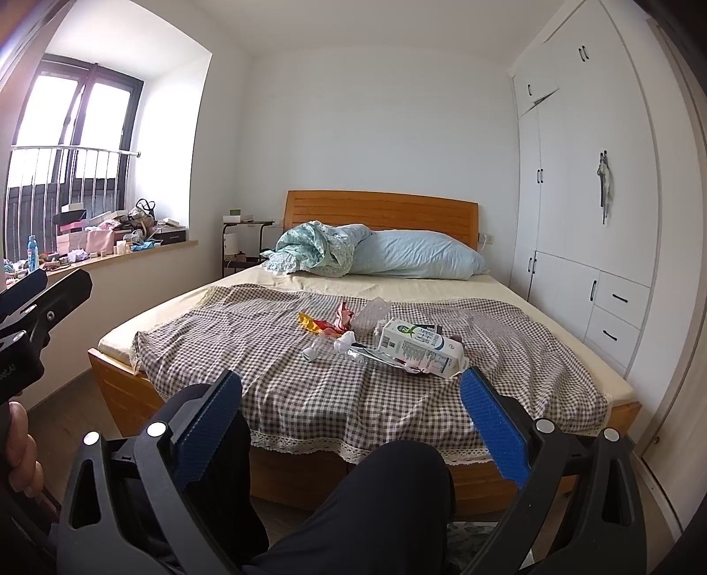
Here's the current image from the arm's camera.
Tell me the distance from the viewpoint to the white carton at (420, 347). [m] 0.63
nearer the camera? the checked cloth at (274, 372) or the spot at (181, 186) checked cloth at (274, 372)
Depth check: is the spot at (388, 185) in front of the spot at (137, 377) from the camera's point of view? No
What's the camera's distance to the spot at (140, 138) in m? 1.68
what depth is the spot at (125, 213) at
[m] 1.47
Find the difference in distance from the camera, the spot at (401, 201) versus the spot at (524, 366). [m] 1.60
